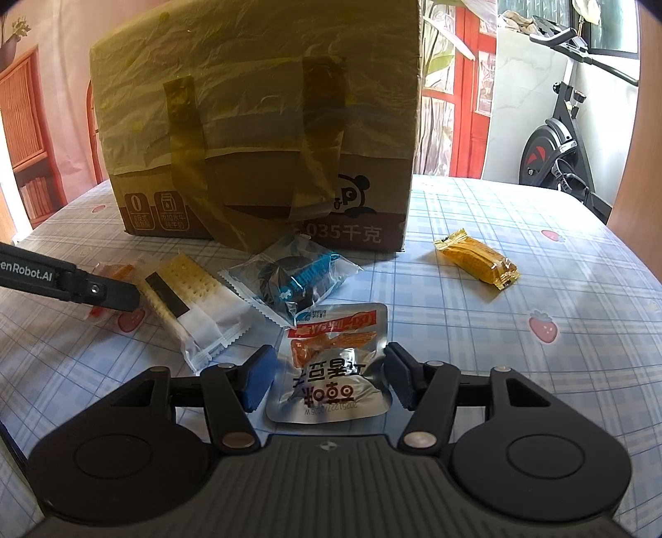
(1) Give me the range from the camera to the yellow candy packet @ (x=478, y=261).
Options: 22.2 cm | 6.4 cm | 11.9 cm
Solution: 22.2 cm
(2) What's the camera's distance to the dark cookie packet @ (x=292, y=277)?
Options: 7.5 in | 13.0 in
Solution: 7.5 in
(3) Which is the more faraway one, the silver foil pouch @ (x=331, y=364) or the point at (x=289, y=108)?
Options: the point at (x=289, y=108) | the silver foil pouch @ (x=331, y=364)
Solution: the point at (x=289, y=108)
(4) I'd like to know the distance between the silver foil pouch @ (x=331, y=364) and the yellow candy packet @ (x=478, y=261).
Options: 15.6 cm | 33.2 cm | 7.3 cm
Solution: 15.6 cm
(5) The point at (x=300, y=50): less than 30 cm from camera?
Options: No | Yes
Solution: Yes
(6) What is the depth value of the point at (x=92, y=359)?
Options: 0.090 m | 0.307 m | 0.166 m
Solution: 0.166 m
